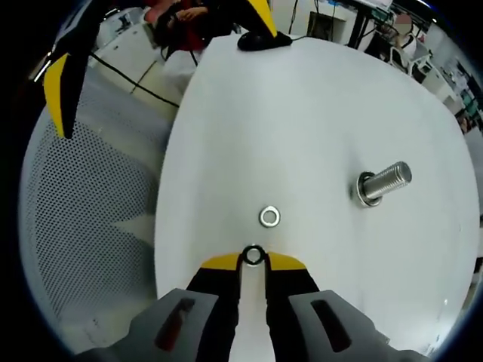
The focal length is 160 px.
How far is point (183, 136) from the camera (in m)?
0.17
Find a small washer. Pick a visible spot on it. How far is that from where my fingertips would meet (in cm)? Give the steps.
Where the fingertips would meet: pixel (251, 257), depth ~ 12.5 cm
Small washer: pixel (269, 209), depth ~ 13.7 cm
Ahead = object depth - fingertip depth = 13.7 - 12.5 = 1.2 cm
Right of the fingertips ~ 1.5 cm
Down from the fingertips ~ -4.0 cm
Straight-line distance = sqrt(ahead**2 + right**2 + down**2) = sqrt(1.2**2 + 1.5**2 + (-4.0)**2) = 4.4 cm
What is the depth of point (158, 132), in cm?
16.8
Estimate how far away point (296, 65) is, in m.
0.20
